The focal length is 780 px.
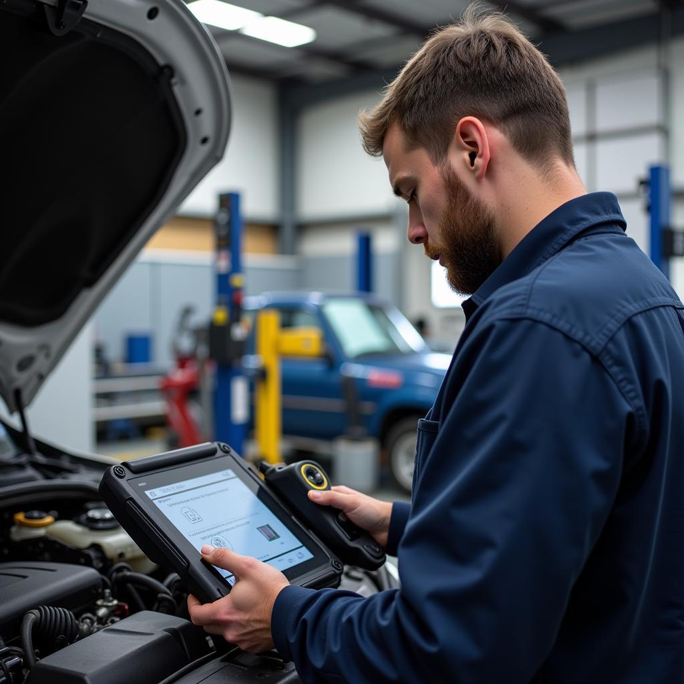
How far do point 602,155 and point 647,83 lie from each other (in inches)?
42.5

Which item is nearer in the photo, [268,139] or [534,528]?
[534,528]

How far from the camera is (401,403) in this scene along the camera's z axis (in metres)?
6.11

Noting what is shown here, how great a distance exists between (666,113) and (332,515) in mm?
9921

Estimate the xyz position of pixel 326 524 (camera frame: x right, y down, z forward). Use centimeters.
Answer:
(-3, 36, 154)

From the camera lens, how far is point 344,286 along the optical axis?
13258 mm

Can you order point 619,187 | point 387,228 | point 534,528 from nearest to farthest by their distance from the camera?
point 534,528 < point 619,187 < point 387,228

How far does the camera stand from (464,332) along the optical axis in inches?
43.6

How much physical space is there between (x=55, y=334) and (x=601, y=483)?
1.72 metres

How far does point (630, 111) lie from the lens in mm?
9555

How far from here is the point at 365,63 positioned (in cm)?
1276

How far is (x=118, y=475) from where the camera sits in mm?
1321

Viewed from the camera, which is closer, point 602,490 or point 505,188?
point 602,490

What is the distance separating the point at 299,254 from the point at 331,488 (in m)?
13.2

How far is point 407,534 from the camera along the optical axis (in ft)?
3.34

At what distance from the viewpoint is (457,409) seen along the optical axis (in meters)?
1.00

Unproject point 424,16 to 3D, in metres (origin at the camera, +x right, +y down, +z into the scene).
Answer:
(1.12, -4.41, 10.60)

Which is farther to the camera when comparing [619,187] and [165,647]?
[619,187]

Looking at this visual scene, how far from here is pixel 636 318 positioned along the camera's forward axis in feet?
3.32

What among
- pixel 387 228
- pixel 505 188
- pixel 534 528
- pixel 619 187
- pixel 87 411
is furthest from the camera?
pixel 387 228

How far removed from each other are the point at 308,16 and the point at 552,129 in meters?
10.1

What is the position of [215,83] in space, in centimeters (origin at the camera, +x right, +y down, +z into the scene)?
(-30, -61, 185)

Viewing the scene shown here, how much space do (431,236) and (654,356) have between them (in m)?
0.41
